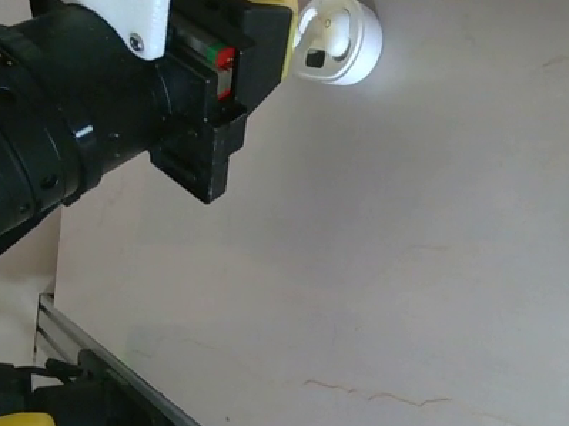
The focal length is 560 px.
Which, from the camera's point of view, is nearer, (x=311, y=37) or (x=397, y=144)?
(x=397, y=144)

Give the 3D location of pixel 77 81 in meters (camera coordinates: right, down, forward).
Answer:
(-0.064, -0.041, 0.183)

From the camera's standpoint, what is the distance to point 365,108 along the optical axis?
10.76 inches

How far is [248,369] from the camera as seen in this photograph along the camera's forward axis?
338 mm

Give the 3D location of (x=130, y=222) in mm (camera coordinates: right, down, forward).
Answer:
(-138, 10, 518)

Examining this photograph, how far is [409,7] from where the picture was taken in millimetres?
255

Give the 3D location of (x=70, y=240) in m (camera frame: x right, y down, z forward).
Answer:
(-0.249, 0.033, 0.675)

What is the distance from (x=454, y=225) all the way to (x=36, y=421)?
17.3 cm

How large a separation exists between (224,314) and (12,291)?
0.486m

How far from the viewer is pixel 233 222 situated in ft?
1.209

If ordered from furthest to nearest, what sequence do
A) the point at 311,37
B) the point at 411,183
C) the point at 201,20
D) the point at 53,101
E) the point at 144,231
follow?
1. the point at 144,231
2. the point at 311,37
3. the point at 411,183
4. the point at 201,20
5. the point at 53,101

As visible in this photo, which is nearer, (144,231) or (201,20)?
(201,20)

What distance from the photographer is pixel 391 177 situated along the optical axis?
25.4 cm

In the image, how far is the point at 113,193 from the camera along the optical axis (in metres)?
0.561

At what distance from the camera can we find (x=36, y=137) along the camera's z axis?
17.3 centimetres

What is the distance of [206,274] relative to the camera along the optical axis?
39.2 centimetres

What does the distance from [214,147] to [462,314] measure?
0.377ft

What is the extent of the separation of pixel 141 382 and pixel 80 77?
1.134 ft

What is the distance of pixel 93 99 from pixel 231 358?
0.216 meters

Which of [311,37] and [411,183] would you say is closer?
[411,183]

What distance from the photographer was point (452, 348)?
0.714 ft

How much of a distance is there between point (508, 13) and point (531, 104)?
3.9 cm

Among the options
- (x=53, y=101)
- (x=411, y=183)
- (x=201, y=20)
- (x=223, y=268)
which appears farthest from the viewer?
(x=223, y=268)
